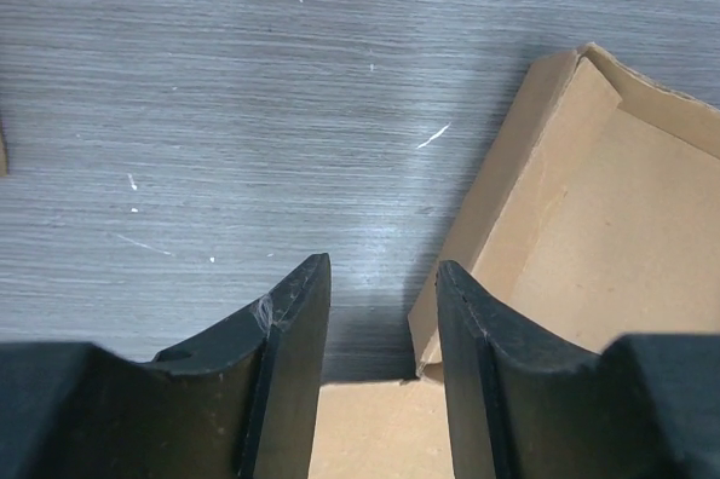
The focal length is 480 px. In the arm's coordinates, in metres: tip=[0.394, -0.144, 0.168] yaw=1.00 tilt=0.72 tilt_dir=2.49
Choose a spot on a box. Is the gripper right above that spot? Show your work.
Box: at (615, 217)
Where the gripper would land: (363, 195)
Gap right in the picture: about 0.166 m
Gap up in the picture: about -0.014 m
Picture right, in the arm's axes = (cos(yaw), sin(yaw)) = (cos(1.00), sin(1.00)) = (0.540, 0.841)
Picture up, in the arm's axes = (-sin(yaw), cos(yaw)) = (-0.841, 0.540)
Move = gap right * picture right + gap up * picture up = 0.166 * (0.540, 0.841) + (-0.014) * (-0.841, 0.540) = (0.101, 0.132) m
Goal = tip + move = (0.394, -0.144) + (0.101, 0.132) = (0.495, -0.012) m
Distance to move = sqrt(0.101^2 + 0.132^2) = 0.166 m
Lined up (within 0.02 m)? 0.166 >= 0.02, so no
